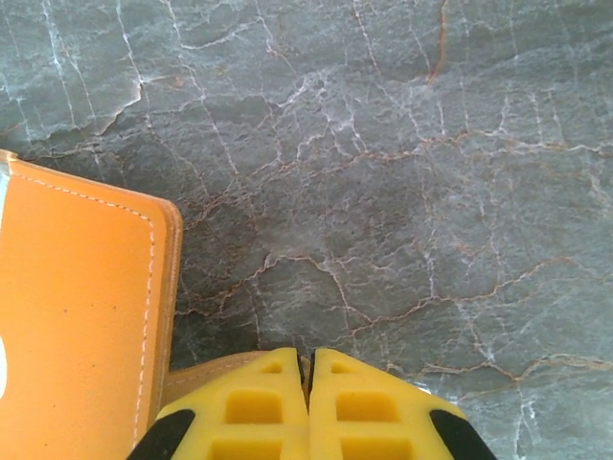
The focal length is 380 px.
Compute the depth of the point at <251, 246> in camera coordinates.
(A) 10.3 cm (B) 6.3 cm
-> (A)
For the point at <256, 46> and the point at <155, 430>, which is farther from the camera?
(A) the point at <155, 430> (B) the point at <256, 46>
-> (B)
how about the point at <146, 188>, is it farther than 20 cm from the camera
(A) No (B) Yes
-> (A)
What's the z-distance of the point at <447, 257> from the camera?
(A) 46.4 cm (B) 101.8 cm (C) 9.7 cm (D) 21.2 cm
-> (C)
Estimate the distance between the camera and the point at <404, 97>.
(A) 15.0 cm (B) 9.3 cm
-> (B)
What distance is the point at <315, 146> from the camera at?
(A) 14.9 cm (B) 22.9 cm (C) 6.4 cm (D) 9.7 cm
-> (D)
